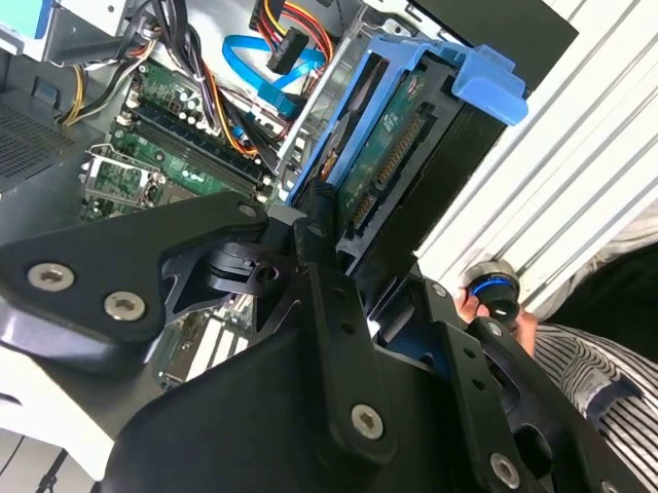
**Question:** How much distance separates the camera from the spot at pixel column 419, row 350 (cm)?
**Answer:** 10.6

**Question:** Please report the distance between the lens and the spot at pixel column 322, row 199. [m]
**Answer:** 0.142

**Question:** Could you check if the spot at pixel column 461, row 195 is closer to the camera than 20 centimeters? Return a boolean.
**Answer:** false

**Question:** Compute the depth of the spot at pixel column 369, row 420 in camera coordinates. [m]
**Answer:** 0.064

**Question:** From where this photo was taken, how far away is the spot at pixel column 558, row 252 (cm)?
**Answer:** 48.2

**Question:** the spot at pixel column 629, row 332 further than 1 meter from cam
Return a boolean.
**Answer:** false

